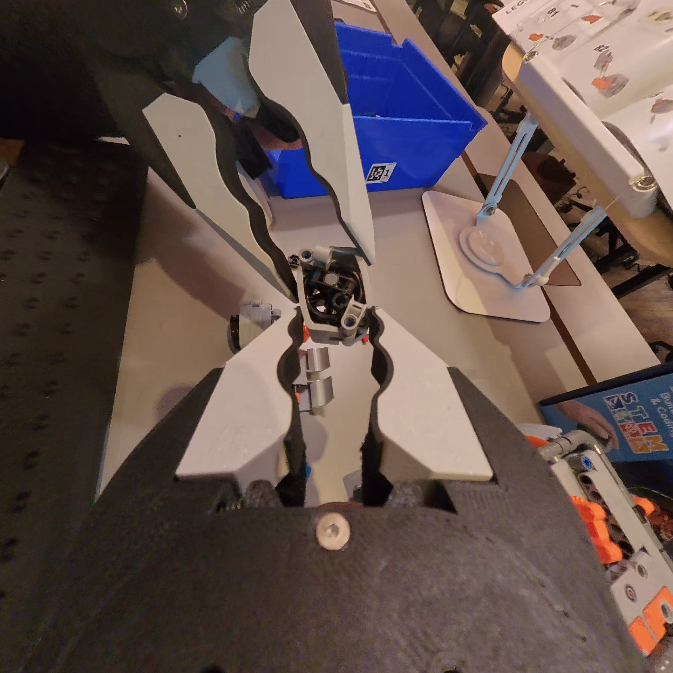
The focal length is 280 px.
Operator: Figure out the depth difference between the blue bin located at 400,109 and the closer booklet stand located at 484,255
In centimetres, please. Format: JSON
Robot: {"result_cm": 7.9}
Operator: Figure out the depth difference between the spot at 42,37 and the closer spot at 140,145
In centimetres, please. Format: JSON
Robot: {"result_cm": 8.3}
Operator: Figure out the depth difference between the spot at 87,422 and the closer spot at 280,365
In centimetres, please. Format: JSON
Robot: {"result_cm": 9.0}
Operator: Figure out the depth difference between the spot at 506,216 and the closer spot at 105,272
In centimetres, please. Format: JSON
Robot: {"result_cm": 24.6}
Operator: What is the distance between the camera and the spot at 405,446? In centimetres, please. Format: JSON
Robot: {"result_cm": 6.8}
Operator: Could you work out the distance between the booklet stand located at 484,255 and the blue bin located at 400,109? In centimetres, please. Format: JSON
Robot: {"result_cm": 29.7}
